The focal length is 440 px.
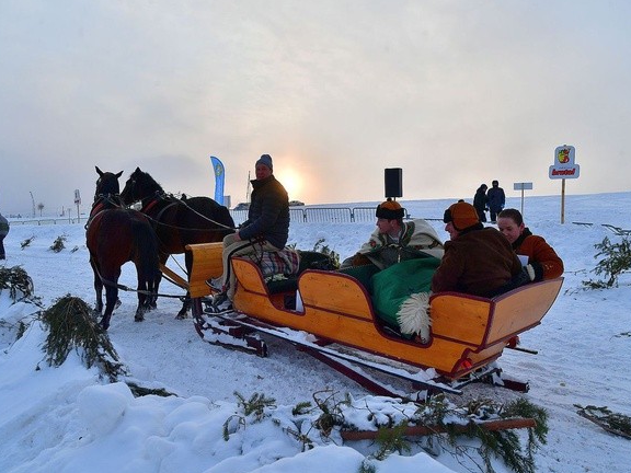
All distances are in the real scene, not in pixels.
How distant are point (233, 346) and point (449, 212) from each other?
2775 mm

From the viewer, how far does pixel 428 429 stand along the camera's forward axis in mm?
2135

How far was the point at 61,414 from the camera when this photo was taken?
2.87 meters

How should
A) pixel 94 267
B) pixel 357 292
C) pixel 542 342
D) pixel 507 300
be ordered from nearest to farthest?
pixel 507 300
pixel 357 292
pixel 542 342
pixel 94 267

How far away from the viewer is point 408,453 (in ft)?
6.73

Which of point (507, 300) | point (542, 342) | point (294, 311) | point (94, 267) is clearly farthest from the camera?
point (94, 267)

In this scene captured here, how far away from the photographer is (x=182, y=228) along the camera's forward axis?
697 cm

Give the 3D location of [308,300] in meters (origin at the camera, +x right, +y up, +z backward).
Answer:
(-0.07, -0.61, -4.19)

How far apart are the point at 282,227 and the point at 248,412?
3.05m

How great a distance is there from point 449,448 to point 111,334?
15.7ft

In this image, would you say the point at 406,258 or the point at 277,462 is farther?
the point at 406,258

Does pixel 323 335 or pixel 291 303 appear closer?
pixel 323 335

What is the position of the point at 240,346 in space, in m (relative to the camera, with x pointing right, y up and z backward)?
(-0.82, -1.20, -4.74)

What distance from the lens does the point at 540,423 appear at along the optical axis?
7.61ft

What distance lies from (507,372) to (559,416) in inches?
35.1

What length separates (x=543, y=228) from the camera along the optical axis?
13.0 m

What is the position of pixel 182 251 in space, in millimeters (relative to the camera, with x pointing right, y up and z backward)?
(-2304, -258, -7535)

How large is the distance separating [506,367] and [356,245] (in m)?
9.95

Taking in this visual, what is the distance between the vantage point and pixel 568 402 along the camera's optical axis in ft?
11.9

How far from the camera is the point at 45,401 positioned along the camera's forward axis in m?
3.02

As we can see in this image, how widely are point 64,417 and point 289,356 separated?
230 centimetres

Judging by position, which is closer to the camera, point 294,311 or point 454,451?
point 454,451

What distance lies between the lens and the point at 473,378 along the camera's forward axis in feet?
11.7
